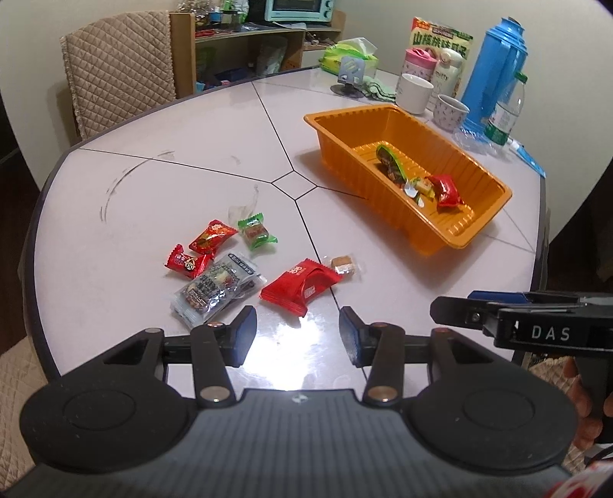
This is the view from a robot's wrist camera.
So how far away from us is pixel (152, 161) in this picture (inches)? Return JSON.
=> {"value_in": 15.2}
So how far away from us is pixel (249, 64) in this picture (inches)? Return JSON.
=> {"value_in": 53.2}
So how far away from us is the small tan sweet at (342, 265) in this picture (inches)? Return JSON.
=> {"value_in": 11.4}
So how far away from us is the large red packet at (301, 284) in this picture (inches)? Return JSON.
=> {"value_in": 9.8}
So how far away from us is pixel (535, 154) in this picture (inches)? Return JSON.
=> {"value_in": 36.2}
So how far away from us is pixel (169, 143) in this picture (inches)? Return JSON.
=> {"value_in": 16.5}
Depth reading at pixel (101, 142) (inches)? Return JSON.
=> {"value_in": 16.3}
